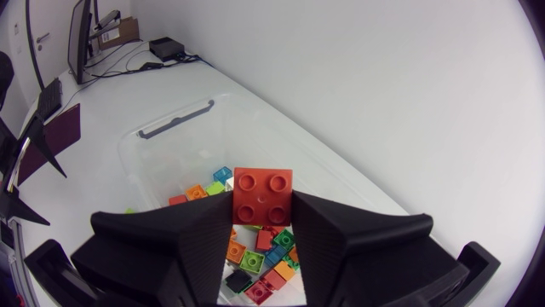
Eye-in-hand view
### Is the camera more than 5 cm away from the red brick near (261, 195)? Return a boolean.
True

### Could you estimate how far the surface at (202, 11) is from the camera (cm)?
62.8 cm.

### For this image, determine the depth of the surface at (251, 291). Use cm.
22.4 cm.

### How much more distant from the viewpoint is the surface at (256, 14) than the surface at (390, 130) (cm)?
10.7 cm.

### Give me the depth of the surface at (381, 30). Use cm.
27.3 cm.

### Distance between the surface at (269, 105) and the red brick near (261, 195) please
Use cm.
51.3 cm.

